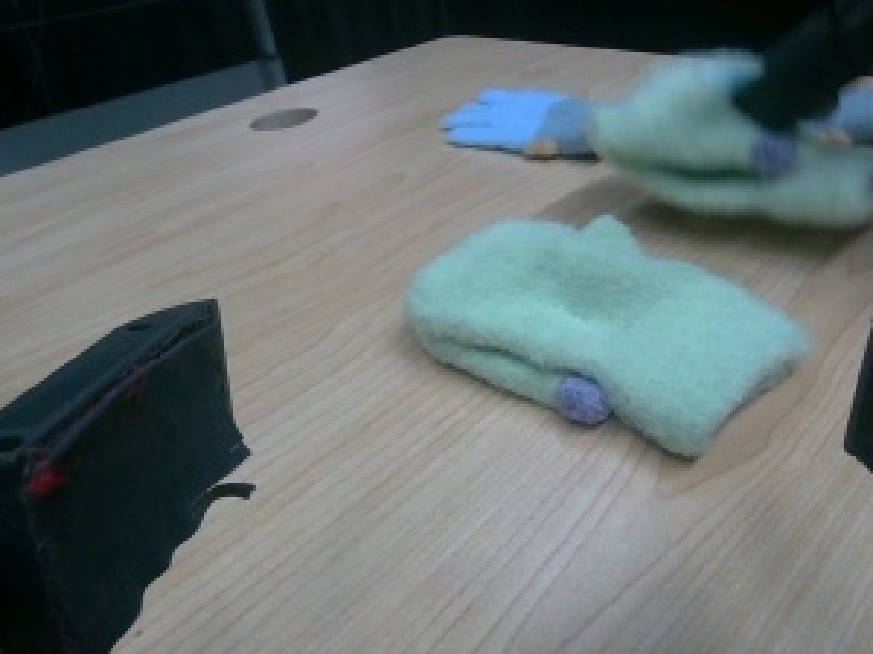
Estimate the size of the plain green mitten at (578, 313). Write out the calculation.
Physical size: about 10.6 cm
Opposite edges: (444, 252), (757, 394)
Size in pixels = sqrt((757 - 444)^2 + (394 - 252)^2) = 344 px
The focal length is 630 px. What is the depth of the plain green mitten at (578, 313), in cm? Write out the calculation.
Distance = focal length * physical size / size in pixels = 630 * 10.6 / 344 = 19.4 cm
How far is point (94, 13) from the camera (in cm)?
148.0
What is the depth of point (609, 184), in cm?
31.1
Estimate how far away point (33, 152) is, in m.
1.46
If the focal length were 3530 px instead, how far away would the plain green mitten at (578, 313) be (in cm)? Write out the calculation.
Distance = focal length * physical size / size in pixels = 3530 * 10.6 / 344 = 108.8 cm
